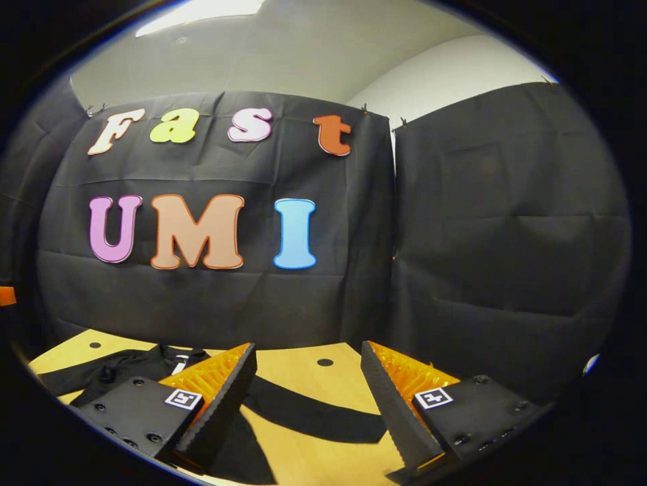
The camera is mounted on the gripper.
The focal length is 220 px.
**Along the optical axis, what's the offset from pixel (315,310) to pixel (409,263)? Round it. Tell me briefly.**
17 centimeters farther.

**Along the optical axis, what's the offset from pixel (259,406) to pixel (310,308)? Round it. Tell me briefly.**
46 centimeters farther.

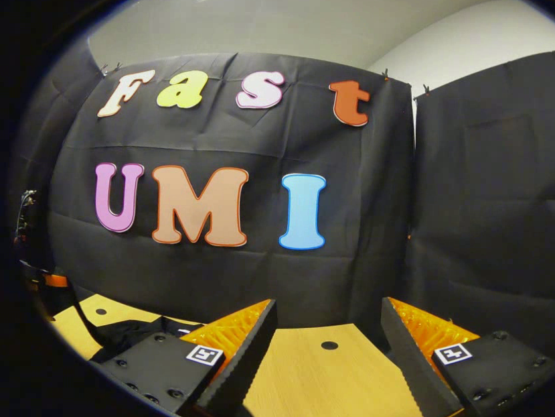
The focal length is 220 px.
**Along the optical axis, what's the offset from pixel (337,375) to pixel (468,212)? Round it. Tell me briefly.**
20 centimeters farther.

